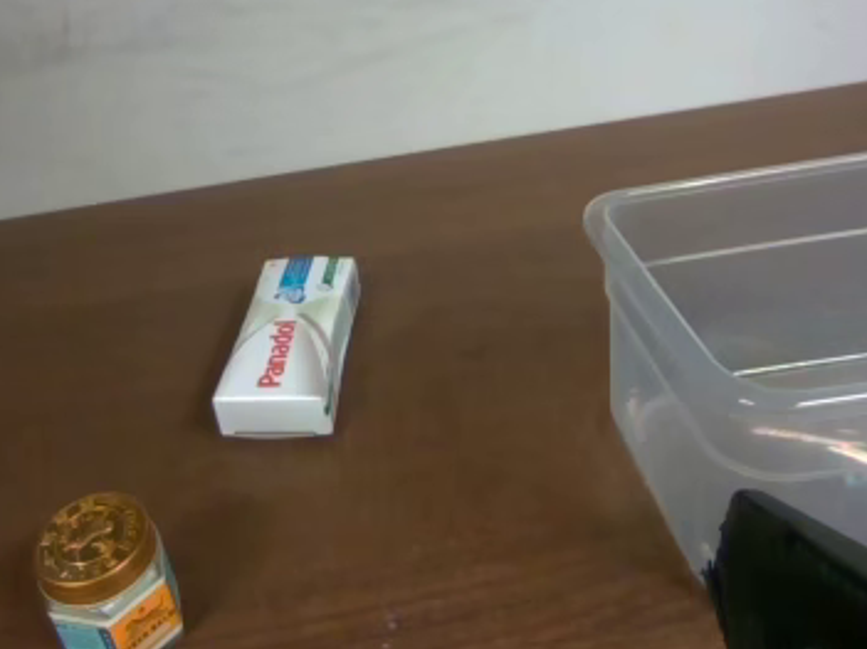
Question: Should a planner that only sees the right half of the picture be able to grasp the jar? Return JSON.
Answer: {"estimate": "no"}

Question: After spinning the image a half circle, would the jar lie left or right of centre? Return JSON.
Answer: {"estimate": "right"}

